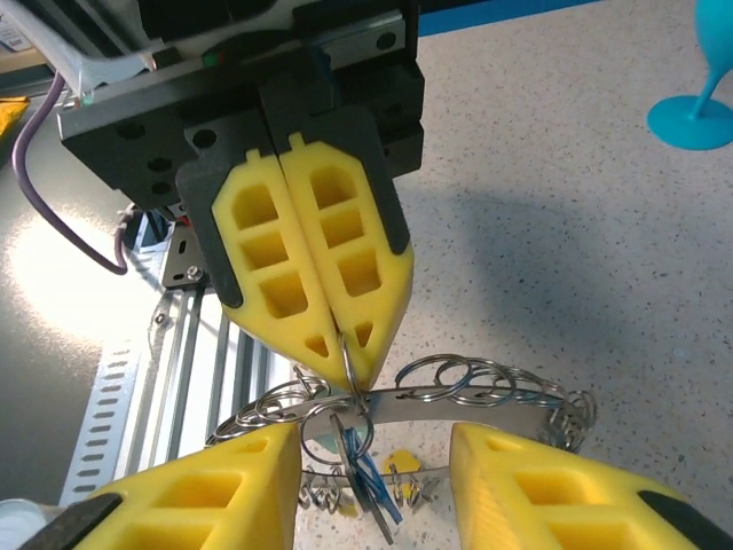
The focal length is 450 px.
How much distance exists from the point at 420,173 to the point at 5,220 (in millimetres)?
483

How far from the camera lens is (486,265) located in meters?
0.373

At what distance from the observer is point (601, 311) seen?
334 millimetres

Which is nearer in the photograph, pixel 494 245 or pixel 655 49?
pixel 494 245

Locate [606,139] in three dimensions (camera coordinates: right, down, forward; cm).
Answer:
(22.8, -13.4, 42.5)

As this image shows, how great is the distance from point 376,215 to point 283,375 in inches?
10.44

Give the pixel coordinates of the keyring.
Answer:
(471, 401)

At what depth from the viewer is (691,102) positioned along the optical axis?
0.425 meters

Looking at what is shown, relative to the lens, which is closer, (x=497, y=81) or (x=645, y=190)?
(x=645, y=190)

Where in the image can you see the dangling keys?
[368, 487]

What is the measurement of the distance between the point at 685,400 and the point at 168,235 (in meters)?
0.463

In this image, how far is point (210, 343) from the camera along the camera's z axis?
1.245 feet

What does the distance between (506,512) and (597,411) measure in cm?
27.4

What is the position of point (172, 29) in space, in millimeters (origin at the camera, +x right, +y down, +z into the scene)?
(-40, -51, 90)

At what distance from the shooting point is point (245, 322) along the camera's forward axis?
4.38 inches

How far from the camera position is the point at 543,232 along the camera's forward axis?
38.0 cm

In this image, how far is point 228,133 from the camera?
0.118 m

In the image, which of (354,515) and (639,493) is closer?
(639,493)

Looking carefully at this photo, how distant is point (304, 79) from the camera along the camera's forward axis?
0.383 ft
